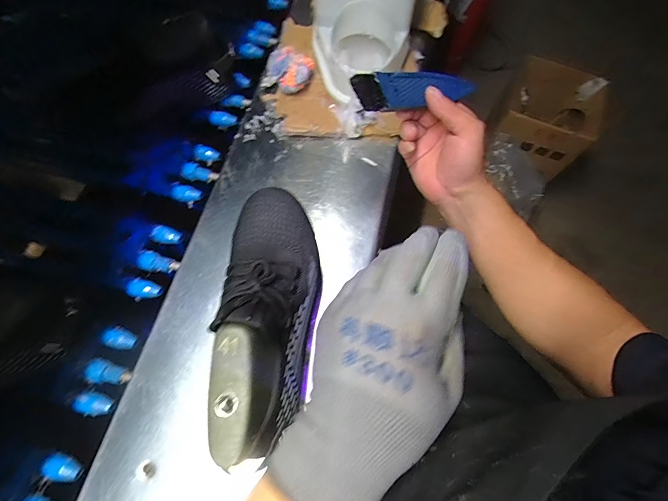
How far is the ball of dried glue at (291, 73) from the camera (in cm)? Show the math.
Edge pixels: (267, 64), (311, 77)
True size ≈ 6.6 cm
Size in pixels = √((311 - 267)² + (77 - 64)²) = 46 px
Focal length ≈ 350 px
Distance = focal length × true size / size in pixels = 350 × 6.6 / 46 = 50.2 cm
